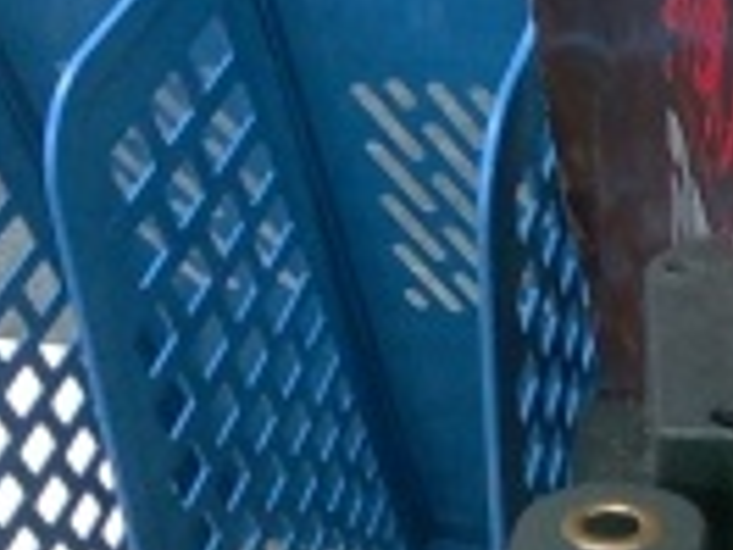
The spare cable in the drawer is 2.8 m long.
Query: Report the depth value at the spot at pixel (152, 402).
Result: about 0.278 m
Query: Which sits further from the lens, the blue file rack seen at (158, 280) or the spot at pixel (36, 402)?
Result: the spot at pixel (36, 402)
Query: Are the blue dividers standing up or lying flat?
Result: The blue dividers are standing up.
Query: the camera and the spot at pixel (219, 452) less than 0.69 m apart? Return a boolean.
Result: true
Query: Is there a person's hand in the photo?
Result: No, there's no hand in view.
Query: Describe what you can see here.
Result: A close, blurry view shows blue plastic panels with rows of diamond-shaped holes and some slanted slots. On the right there's a brownish surface with a bit of red, and grey parts, one of which has a brass-coloured ring in it.
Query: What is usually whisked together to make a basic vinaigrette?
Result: Oil and vinegar
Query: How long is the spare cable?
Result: The spare cable is 2.8 m long.
